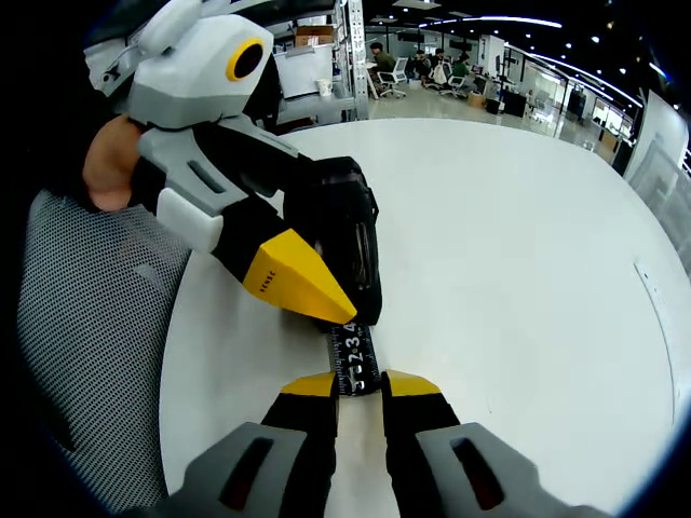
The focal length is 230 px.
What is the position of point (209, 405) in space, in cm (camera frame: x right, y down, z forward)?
(-9.9, 9.6, 11.2)

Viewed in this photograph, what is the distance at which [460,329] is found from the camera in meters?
0.14

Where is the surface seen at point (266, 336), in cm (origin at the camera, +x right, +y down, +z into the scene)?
(-6.1, 4.9, 14.4)

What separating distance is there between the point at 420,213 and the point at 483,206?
7.5cm

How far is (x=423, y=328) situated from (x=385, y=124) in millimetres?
391

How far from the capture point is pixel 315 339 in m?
0.14

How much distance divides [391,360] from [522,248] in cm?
16.0

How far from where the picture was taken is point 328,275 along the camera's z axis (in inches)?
3.73

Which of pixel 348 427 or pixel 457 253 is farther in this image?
pixel 457 253

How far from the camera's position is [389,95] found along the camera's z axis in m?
3.27

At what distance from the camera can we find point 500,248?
0.575 ft

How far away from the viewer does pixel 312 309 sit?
0.304 ft

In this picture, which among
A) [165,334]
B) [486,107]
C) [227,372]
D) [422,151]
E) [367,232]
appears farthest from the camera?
[486,107]

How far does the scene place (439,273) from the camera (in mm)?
165

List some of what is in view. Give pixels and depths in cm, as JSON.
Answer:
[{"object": "case", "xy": [342, 231], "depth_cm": 10.3}, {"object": "numbered blade", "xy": [354, 357], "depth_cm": 11.4}]

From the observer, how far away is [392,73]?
2743 millimetres

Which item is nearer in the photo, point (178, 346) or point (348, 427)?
point (348, 427)

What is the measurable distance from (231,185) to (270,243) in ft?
0.12
